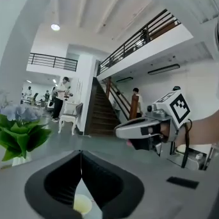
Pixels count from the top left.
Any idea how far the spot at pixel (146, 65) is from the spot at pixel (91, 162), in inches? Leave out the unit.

149.4

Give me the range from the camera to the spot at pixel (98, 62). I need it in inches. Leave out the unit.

221.5

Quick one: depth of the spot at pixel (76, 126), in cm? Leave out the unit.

258.4

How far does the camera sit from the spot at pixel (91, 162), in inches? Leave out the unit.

3.4

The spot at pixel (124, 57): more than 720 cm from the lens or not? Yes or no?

no

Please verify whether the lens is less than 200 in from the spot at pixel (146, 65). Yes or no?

yes

